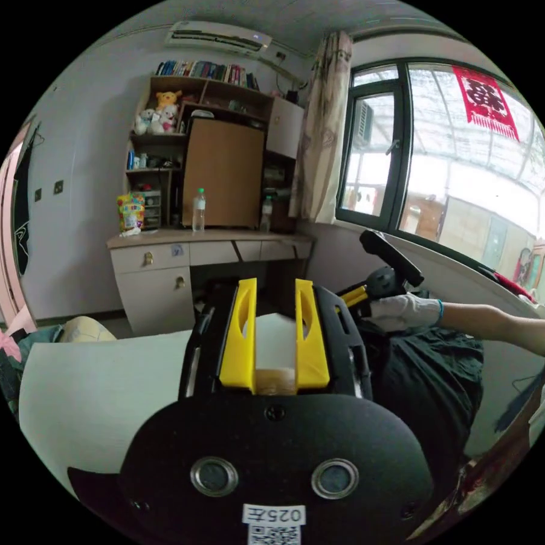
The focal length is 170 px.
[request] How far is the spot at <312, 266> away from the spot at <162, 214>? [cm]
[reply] 130.4 centimetres.
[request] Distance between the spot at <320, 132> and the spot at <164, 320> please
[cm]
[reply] 170.5 centimetres.
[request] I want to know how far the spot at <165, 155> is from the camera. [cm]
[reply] 96.5 centimetres.
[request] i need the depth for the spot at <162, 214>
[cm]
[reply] 110.2 centimetres.
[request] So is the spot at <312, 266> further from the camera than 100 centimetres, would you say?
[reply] Yes.
